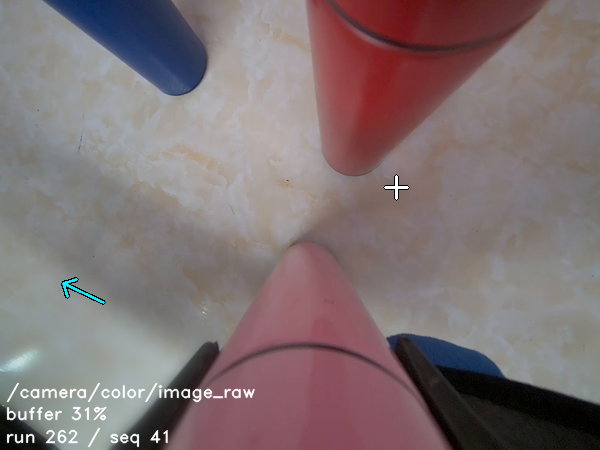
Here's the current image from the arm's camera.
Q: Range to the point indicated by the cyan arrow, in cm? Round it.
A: I'd say 28 cm.
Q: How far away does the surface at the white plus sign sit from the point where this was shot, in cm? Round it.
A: It's roughly 25 cm from the lens.
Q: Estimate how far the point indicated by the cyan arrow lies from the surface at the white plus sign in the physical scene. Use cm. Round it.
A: roughly 37 cm
